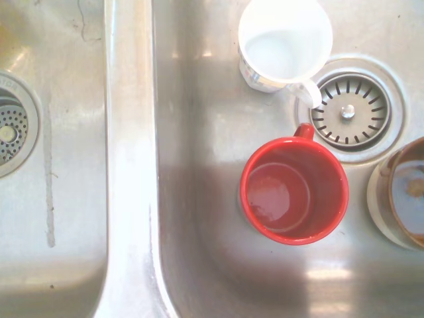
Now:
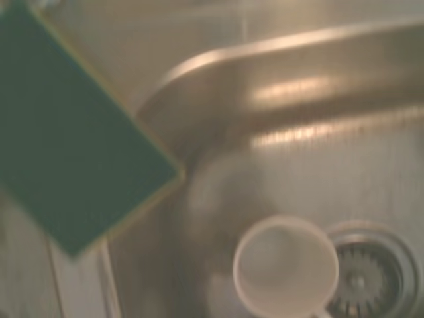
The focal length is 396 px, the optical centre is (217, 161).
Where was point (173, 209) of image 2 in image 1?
[194, 18]
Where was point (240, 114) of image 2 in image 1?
out of view
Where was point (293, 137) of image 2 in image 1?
out of view
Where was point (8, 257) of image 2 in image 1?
[45, 38]
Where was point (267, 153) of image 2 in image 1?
out of view
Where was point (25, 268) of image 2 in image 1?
[58, 50]
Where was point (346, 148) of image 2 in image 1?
out of view
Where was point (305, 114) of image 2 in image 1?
out of view
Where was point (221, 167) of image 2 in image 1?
out of view
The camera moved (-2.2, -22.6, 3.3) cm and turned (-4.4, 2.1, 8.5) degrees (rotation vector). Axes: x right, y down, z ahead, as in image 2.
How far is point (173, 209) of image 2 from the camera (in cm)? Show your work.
Match in image 1: (194, 18)
Lens distortion: small
Corrected for the turn = (194, 18) rotated by (4.4, -2.1, -8.5) degrees = (155, -12)
Shift in y = -12 - 209 = -221 px
Pixels from centre = -12 - 161 = -173 px
Depth = (focal length * move down - pixels from centre * move ahead) / shift = (396 * (-22.6) - (-173) * 3.3) / (-221) = (-8949.6 - (-570.9)) / (-221) = -8378.7 / (-221) = 37.9 cm
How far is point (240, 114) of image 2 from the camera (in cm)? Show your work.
Match in image 1: out of view, so can't triangulate
Estimated depth: about 37.1 cm
